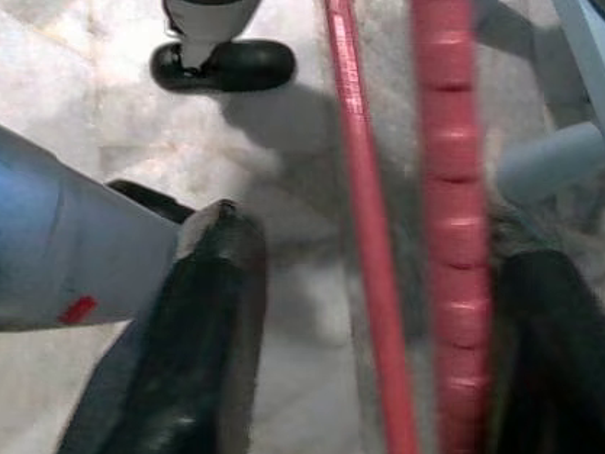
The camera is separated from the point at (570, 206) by 80.9 centimetres.
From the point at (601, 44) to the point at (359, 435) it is 54.4 centimetres.
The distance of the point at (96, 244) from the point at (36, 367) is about 56.6 centimetres.
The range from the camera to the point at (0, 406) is 76.1 centimetres.
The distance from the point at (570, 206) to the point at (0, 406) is 80.1 centimetres.
